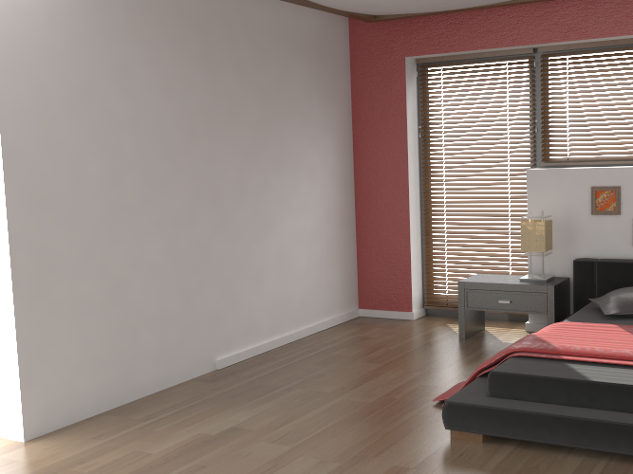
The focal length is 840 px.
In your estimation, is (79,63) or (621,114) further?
(621,114)

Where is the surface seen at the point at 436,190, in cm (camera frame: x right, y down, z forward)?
(97, -38, 676)

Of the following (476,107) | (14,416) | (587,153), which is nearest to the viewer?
(14,416)

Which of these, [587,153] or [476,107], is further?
[476,107]

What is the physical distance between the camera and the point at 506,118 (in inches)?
255

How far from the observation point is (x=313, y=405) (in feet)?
15.0

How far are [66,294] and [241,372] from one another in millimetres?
1378

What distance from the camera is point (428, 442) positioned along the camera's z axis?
12.8 ft

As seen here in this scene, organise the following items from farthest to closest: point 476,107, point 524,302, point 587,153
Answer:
point 476,107, point 587,153, point 524,302

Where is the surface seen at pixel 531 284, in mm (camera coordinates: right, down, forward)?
(1472, 327, 5687)

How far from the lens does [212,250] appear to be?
17.7ft

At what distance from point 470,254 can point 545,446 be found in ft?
9.92

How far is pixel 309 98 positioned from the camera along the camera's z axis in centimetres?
636

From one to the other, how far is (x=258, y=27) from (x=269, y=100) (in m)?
0.49

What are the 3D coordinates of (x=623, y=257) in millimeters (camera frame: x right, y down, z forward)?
(2137, 142, 5776)

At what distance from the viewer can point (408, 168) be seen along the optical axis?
21.9ft

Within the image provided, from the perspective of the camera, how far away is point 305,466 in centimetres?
367

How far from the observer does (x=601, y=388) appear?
12.0 feet

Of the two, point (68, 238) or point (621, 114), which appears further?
point (621, 114)

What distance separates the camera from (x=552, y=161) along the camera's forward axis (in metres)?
6.27

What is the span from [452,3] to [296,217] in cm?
188

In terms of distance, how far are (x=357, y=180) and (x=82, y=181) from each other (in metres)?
2.92

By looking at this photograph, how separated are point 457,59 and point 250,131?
1878 mm
